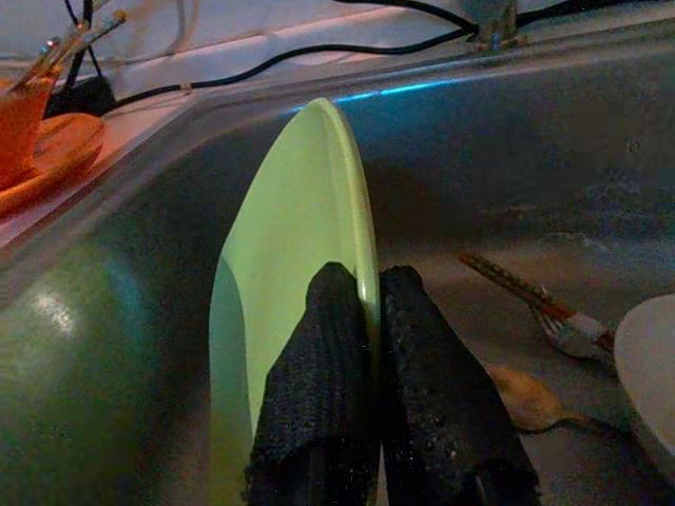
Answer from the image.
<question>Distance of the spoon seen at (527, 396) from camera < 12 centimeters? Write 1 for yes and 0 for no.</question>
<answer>0</answer>
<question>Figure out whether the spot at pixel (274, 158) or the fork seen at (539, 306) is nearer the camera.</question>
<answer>The spot at pixel (274, 158)</answer>
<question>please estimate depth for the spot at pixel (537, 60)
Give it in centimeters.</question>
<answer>28.0 centimeters</answer>
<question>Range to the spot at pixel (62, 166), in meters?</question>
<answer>0.273 meters</answer>
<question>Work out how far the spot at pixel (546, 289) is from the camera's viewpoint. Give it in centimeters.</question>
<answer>33.1 centimeters</answer>
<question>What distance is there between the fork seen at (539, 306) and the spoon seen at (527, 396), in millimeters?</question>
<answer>74 millimeters</answer>
